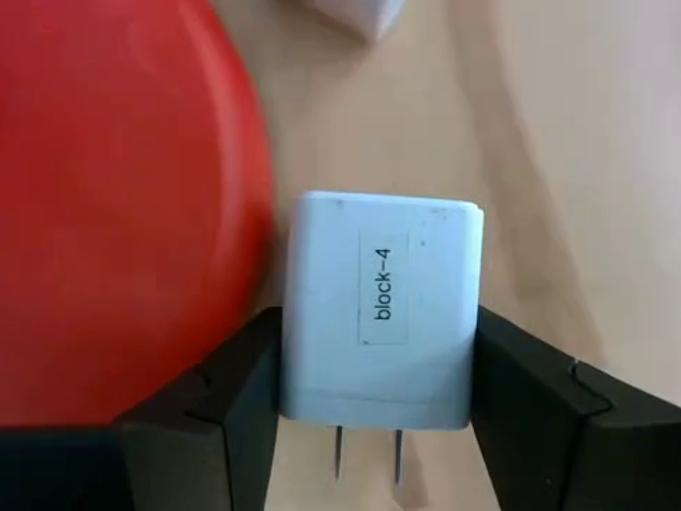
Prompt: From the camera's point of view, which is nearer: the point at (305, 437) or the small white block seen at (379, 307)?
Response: The small white block seen at (379, 307) is closest.

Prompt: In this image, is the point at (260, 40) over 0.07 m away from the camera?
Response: yes

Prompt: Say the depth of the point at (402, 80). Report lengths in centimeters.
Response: 12.0 cm or so.

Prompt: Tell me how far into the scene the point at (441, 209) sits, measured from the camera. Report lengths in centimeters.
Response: Its depth is about 8.6 cm.

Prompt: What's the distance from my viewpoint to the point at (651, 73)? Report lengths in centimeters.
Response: The point at (651, 73) sits about 12.3 cm away.

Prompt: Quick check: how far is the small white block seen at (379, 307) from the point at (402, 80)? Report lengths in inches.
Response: Around 2.6 in.

